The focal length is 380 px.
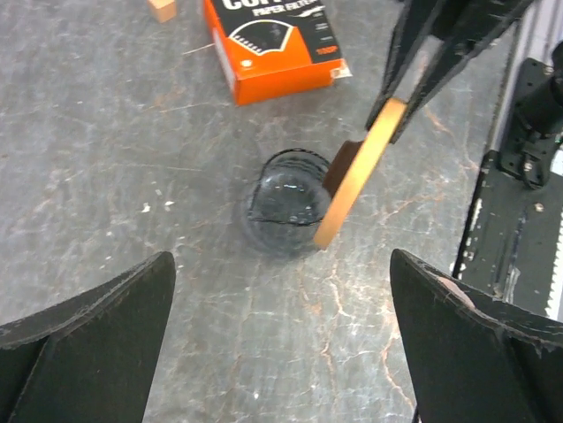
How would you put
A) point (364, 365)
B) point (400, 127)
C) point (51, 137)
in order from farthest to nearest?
point (51, 137)
point (364, 365)
point (400, 127)

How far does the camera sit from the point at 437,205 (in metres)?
0.470

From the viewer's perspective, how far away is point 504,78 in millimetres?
549

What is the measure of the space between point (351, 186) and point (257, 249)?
21.9cm

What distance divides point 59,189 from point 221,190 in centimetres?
17.4

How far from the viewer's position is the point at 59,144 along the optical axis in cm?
43.0

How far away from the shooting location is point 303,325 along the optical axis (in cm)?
40.6

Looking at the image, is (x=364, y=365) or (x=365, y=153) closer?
(x=365, y=153)

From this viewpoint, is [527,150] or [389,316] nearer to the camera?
[389,316]

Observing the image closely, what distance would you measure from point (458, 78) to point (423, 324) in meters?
0.523

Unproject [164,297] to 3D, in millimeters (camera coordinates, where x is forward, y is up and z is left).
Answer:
(135, -30, 41)

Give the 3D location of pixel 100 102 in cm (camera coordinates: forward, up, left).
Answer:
(45.3, 12.9, 21.4)

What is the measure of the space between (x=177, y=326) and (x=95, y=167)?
19.9cm

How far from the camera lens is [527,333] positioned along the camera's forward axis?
0.071 meters

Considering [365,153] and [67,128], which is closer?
[365,153]

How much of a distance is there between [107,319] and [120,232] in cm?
34.3

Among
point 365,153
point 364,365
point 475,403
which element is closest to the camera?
point 475,403

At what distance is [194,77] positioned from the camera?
47.9 cm

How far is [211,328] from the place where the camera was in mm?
392

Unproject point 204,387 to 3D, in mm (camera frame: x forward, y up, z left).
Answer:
(375, -173, 76)

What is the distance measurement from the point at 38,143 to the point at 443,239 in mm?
480

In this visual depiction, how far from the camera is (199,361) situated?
381 mm

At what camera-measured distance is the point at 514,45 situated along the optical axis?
1.872 feet
